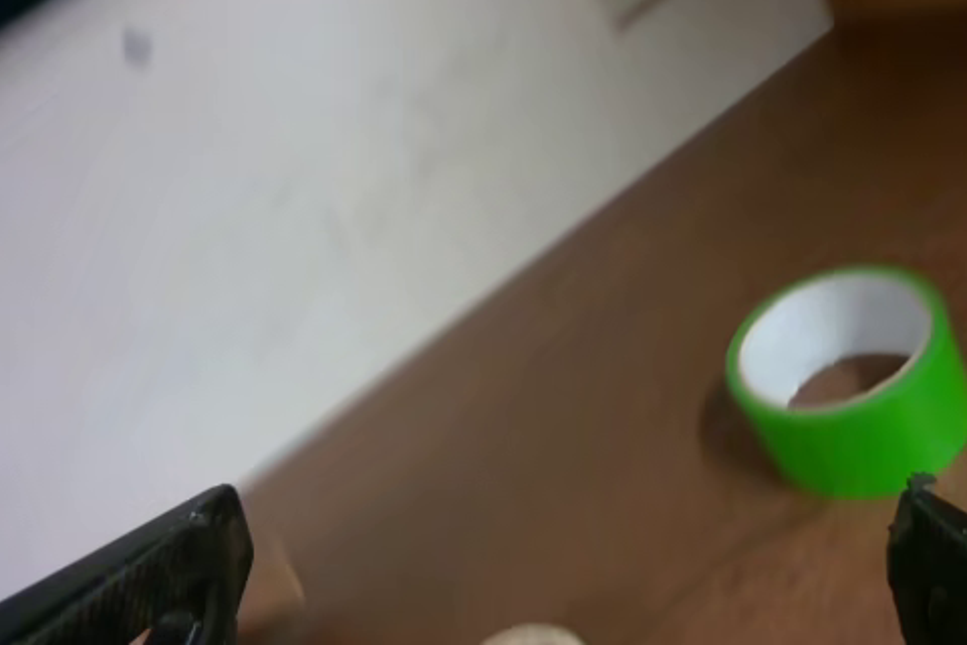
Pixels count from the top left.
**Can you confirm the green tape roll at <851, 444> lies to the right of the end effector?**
yep

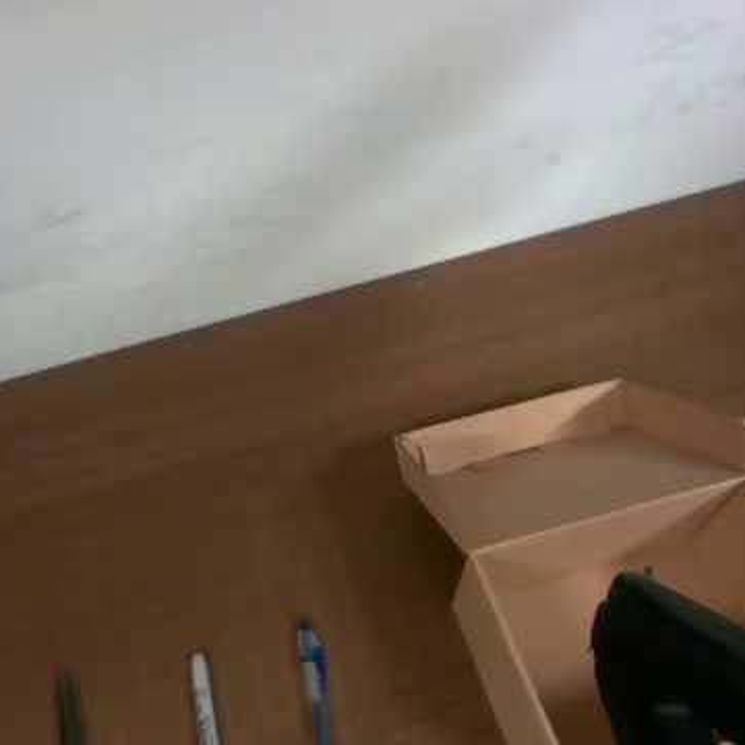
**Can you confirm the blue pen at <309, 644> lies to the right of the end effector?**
yep

